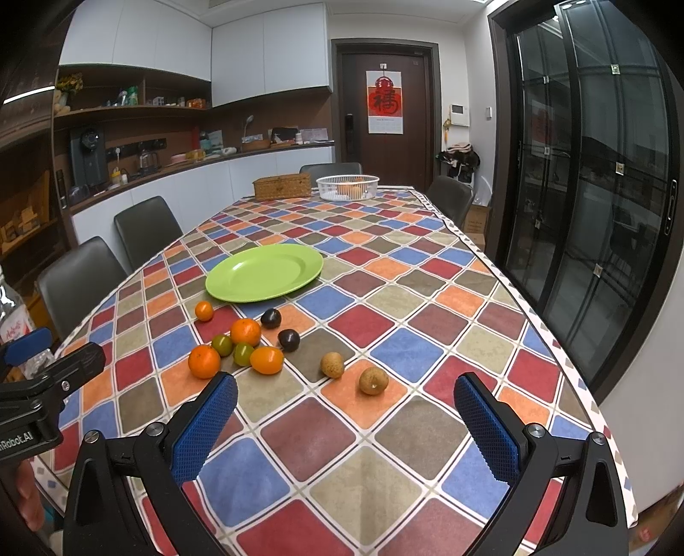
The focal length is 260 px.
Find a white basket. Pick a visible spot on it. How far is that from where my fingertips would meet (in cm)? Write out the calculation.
Where the fingertips would meet: pixel (348, 367), depth ≈ 12.9 cm
White basket: pixel (333, 188), depth ≈ 95.7 cm
Forward = object depth - fingertip depth = 95.7 - 12.9 = 82.8 cm
Right of the fingertips ≈ -4.9 cm
Down from the fingertips ≈ -44.6 cm
Distance = √(forward² + right² + down²) = √(82.8² + (-4.9)² + (-44.6)²) = 94.2 cm
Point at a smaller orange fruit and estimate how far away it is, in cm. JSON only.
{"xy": [203, 359], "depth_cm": 25.6}
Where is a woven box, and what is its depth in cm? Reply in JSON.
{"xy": [288, 186], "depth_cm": 106.6}
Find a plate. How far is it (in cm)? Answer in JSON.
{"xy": [262, 273], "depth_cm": 47.7}
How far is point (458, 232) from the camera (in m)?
0.645
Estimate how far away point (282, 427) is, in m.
0.221
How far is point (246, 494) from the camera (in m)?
0.160
